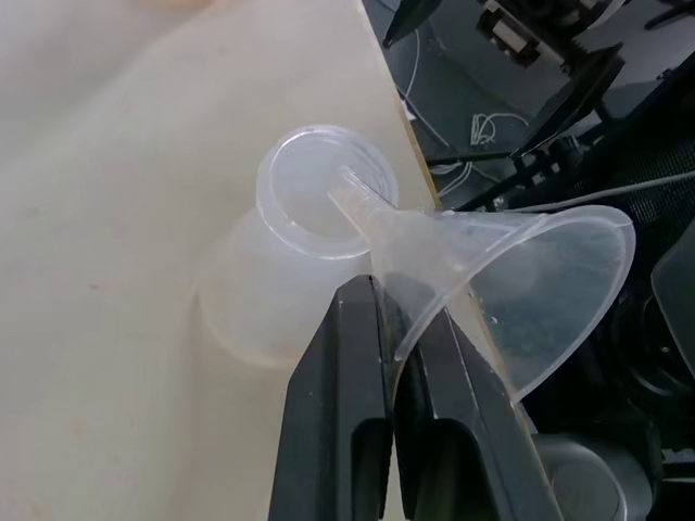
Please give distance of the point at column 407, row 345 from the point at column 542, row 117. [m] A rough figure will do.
0.22 m
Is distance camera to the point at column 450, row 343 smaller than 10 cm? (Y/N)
Y
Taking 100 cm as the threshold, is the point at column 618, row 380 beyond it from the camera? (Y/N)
N
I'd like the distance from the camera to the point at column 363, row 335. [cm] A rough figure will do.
7 cm
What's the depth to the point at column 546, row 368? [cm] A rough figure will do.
11 cm
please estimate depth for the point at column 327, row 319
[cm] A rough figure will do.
7 cm
